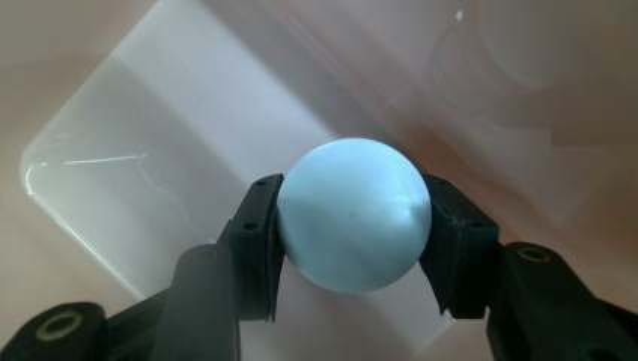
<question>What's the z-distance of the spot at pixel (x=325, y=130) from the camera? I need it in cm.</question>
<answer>14.9 cm.</answer>
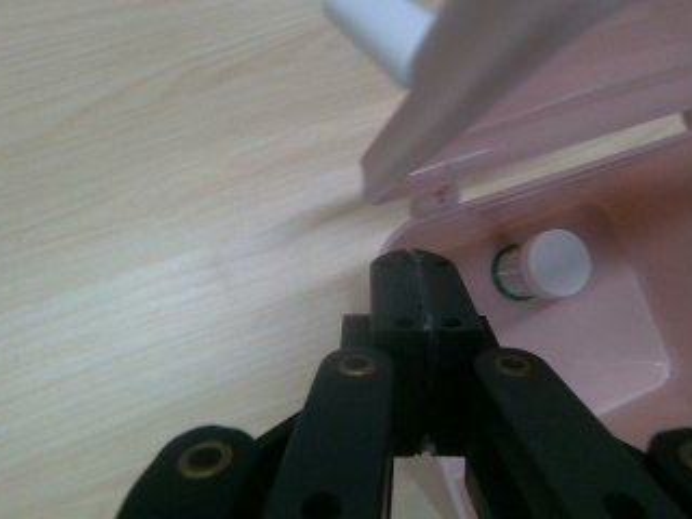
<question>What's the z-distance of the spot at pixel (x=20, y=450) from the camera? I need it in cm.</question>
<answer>27.7 cm.</answer>
